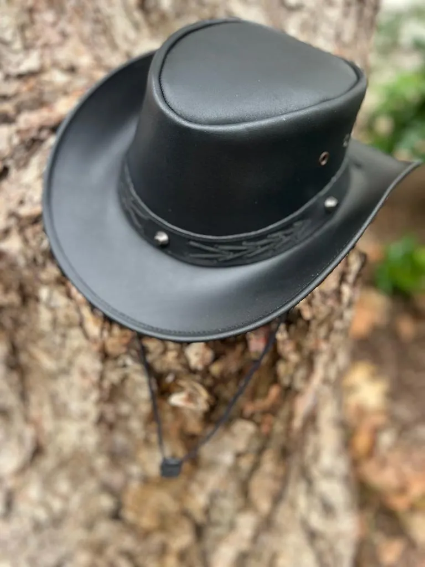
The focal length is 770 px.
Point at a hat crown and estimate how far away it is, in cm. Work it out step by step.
Location: (239, 127)
Opposite edges: (135, 193), (348, 62)
Size in the image = √((348 - 135)² + (193 - 62)²) = 250 px
Physical size ≈ 19.1 cm
Depth = focal length · physical size / size in the image = 770 · 19.1 / 250 = 58.8 cm
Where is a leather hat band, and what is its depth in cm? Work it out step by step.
Location: (234, 242)
Opposite edges: (137, 231), (327, 218)
Size in the image = √((327 - 137)² + (231 - 218)²) = 190 px
Physical size ≈ 15.6 cm
Depth = focal length · physical size / size in the image = 770 · 15.6 / 190 = 63.2 cm
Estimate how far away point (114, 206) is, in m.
0.701
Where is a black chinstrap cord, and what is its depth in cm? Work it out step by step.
Location: (177, 464)
Opposite edges: (158, 446), (285, 316)
Size in the image = √((285 - 158)² + (446 - 316)²) = 182 px
Physical size ≈ 17.3 cm
Depth = focal length · physical size / size in the image = 770 · 17.3 / 182 = 73.2 cm
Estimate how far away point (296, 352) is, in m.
0.720
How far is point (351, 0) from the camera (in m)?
0.813
